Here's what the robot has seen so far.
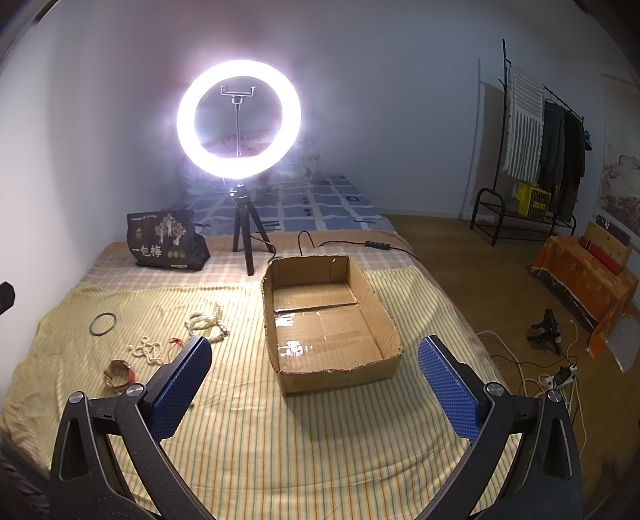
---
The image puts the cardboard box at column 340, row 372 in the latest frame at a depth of twenty-seven centimetres.
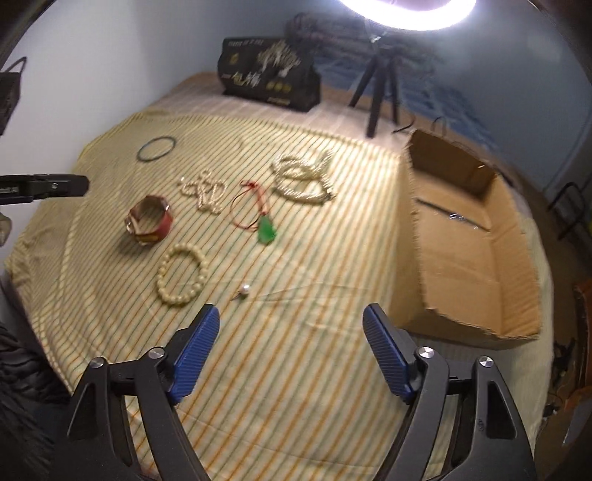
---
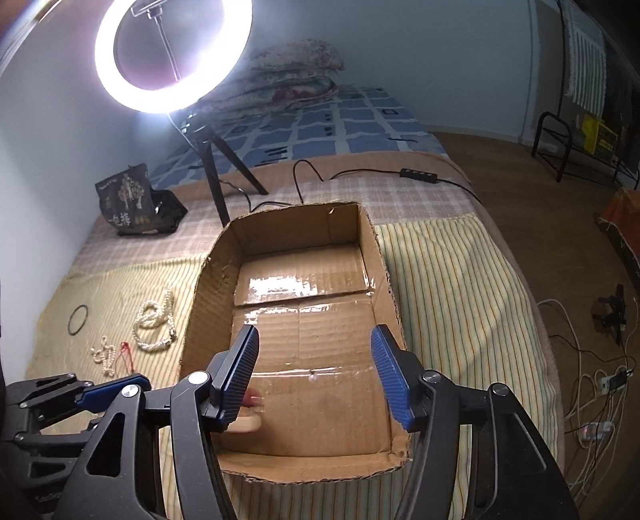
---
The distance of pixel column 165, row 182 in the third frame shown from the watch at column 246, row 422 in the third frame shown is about seventy-two centimetres.
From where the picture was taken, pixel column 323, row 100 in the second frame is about forty-two centimetres away.
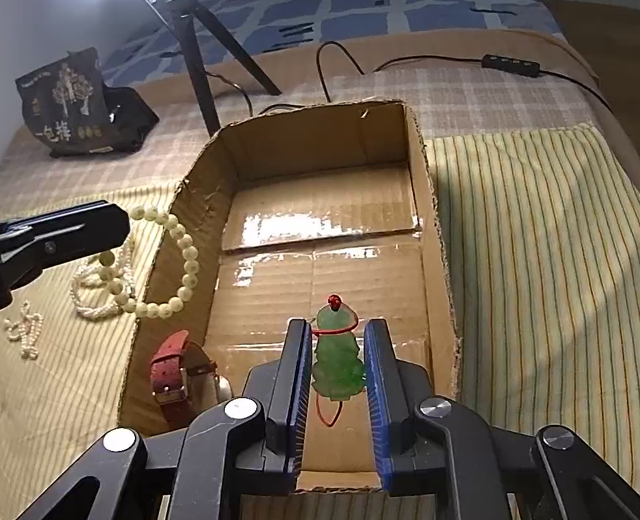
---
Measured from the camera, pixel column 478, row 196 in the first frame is one hundred fifty-six centimetres away.
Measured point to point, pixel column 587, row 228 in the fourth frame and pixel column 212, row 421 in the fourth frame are twenty-eight centimetres apart.
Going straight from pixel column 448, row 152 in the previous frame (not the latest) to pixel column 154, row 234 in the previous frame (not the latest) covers one hundred forty-one centimetres.
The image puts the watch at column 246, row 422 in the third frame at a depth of seventeen centimetres.
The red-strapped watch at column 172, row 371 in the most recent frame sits twenty centimetres from the camera.
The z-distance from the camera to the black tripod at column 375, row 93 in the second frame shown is thirty-one centimetres.
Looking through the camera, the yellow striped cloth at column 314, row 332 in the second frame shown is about seventeen centimetres away.
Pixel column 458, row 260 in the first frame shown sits one hundred thirty-two centimetres from the camera.
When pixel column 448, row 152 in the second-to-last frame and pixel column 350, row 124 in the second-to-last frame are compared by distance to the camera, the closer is pixel column 350, row 124 in the second-to-last frame.
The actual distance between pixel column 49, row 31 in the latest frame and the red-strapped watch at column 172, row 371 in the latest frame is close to ninety centimetres.
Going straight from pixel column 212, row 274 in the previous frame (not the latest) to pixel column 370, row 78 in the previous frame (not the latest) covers one hundred forty-nine centimetres.
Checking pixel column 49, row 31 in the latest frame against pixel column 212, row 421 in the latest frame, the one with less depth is pixel column 212, row 421 in the latest frame.
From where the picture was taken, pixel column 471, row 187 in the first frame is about one hundred seventy-nine centimetres away.
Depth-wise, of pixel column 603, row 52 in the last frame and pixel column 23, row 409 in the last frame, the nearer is pixel column 23, row 409 in the last frame.
